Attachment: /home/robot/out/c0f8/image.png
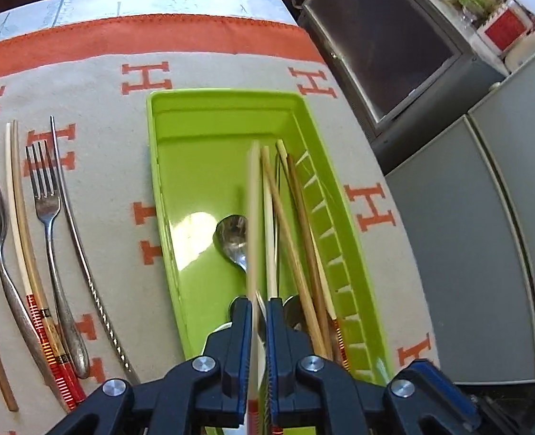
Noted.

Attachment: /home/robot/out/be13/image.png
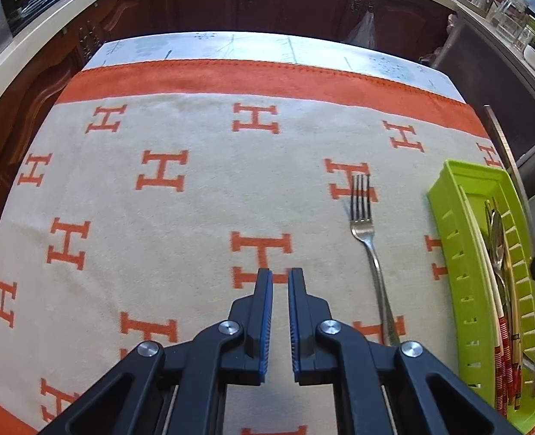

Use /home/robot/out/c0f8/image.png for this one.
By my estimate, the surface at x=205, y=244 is 192 millimetres from the camera.
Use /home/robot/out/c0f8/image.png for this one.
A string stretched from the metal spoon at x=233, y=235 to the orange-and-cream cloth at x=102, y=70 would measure 201 millimetres.
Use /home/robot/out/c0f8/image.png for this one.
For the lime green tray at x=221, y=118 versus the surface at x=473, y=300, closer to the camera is the lime green tray at x=221, y=118.
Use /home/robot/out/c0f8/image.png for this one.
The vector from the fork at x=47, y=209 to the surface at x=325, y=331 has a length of 208 millimetres.
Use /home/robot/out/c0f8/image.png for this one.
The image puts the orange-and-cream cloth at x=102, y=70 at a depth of 217 millimetres.
